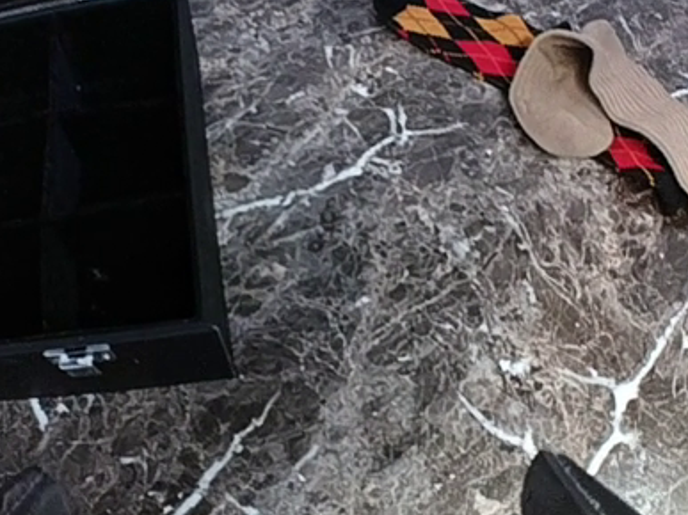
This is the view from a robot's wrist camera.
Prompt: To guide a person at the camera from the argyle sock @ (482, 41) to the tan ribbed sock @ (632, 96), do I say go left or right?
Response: right

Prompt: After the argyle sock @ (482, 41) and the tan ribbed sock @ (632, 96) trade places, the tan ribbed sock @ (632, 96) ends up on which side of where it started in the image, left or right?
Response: left

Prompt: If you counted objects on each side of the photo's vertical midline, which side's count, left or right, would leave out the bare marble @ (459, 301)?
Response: left

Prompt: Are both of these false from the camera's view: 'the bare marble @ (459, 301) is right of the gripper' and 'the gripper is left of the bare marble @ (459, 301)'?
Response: no

